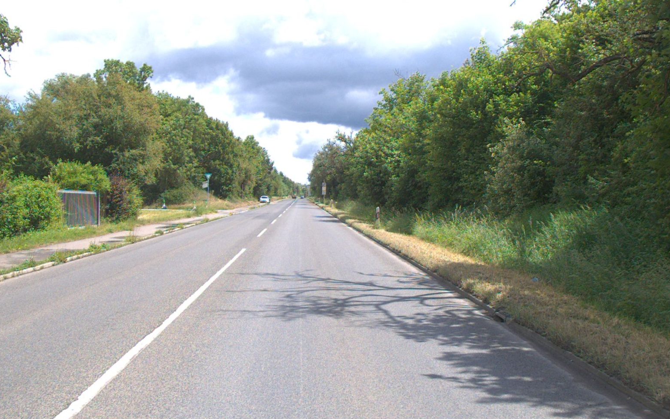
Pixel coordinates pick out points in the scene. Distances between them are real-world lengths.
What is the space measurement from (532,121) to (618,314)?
18.0m

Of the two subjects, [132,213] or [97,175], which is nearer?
[97,175]

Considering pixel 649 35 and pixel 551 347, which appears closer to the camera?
pixel 551 347

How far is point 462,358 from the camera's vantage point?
6.84m

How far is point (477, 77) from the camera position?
30.1 meters

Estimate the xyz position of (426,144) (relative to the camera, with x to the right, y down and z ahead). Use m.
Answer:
(4.67, -3.17, 35.83)

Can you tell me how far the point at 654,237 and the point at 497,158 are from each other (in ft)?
42.9

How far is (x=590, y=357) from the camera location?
6.51 metres

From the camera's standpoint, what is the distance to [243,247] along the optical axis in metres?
20.9

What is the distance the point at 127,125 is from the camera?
122ft

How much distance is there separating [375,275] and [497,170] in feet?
38.7

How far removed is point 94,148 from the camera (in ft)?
122

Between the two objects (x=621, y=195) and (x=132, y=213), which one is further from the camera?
(x=132, y=213)

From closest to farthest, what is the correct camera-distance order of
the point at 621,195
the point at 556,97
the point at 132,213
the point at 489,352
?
the point at 489,352 → the point at 621,195 → the point at 556,97 → the point at 132,213

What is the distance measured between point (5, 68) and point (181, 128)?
64.2 m

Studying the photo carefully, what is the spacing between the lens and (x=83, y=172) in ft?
110

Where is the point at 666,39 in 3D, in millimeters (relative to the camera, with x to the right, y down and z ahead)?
(4366, -2137, 9271)

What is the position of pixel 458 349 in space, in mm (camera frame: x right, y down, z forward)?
(1254, 1356, 7156)

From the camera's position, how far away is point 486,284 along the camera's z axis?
10.9 metres

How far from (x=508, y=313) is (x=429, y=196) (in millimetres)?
29142

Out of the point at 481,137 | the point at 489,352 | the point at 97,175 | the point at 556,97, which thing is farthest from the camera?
the point at 97,175

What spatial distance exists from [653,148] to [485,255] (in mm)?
6128

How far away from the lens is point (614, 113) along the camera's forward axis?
19566mm
